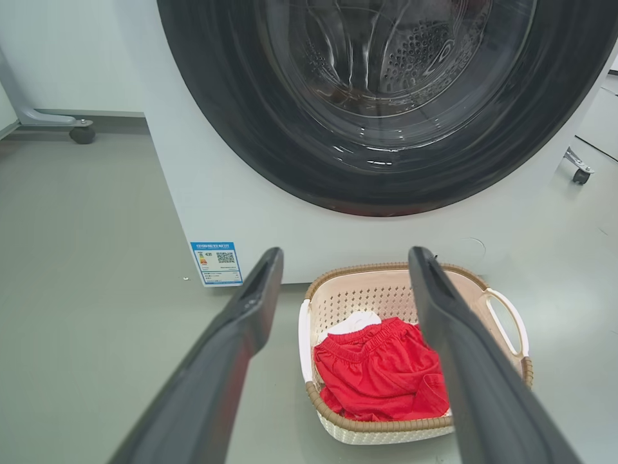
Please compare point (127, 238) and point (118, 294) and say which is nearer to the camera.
point (118, 294)
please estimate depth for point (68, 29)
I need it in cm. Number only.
98.1
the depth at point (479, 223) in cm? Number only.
52.7
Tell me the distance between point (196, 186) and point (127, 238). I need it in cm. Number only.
39.5
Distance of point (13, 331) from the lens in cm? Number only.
57.8
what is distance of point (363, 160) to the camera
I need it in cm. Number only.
43.2
